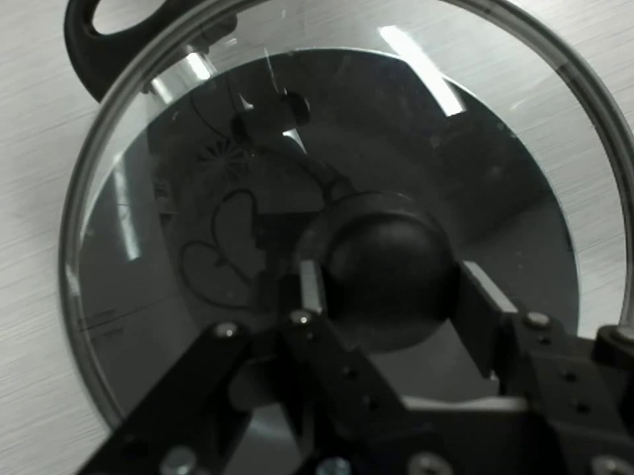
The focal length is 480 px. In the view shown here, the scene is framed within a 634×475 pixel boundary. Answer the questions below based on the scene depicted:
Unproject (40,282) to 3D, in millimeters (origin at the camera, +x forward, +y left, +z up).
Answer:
(324, 189, -31)

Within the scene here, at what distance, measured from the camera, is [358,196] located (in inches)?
6.85

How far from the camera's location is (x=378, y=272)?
15.8cm

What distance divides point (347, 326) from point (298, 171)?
7.8 centimetres

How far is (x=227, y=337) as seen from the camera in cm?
11.4

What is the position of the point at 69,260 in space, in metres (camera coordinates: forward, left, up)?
(0.201, 0.105, -0.010)

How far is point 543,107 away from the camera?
0.358 m

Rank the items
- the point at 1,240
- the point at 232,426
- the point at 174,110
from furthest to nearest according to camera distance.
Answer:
the point at 1,240, the point at 174,110, the point at 232,426

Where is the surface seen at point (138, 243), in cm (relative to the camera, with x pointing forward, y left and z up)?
(20.3, 7.6, -0.3)

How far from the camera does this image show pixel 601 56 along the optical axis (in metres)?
0.359

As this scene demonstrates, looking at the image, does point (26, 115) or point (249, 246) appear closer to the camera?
point (249, 246)

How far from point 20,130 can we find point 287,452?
27.6cm

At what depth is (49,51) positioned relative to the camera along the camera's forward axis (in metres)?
0.325

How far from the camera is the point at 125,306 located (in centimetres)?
20.4

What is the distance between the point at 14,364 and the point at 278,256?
23.6 centimetres

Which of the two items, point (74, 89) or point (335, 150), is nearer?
point (335, 150)

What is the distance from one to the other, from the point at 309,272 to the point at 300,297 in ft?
0.043

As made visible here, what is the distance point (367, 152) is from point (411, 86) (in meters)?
0.034

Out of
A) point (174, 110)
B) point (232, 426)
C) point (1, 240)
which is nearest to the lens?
point (232, 426)

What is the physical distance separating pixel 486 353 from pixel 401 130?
4.17 inches

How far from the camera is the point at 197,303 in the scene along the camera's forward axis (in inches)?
8.11

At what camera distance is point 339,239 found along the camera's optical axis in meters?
0.160

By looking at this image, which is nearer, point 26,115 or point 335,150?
point 335,150
